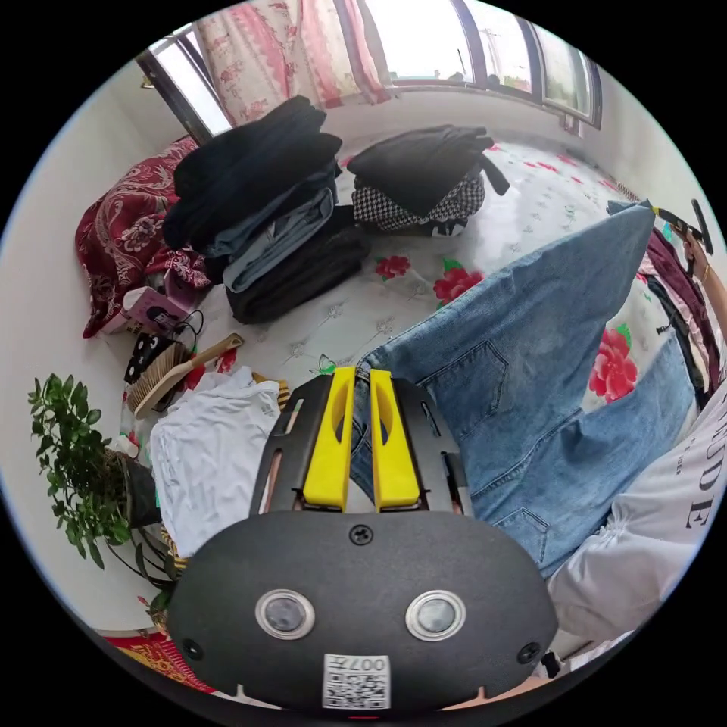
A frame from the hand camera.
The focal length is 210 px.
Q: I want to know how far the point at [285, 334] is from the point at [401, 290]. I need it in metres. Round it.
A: Around 0.29 m.
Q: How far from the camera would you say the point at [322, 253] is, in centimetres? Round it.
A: Around 45 cm.
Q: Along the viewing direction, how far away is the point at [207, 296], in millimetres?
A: Around 639 mm.
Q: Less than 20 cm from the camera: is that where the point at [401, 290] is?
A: No.
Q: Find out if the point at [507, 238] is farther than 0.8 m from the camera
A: No.
